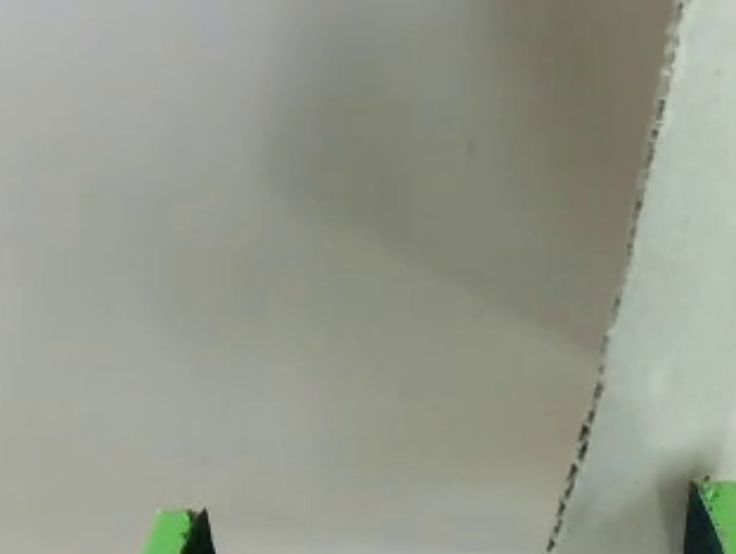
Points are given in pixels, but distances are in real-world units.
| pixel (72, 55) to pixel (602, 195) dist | 17.8 cm. |
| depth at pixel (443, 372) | 29.4 cm. |
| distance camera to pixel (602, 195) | 27.5 cm. |
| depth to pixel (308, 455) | 30.4 cm. |
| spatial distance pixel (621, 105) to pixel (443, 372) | 10.8 cm. |
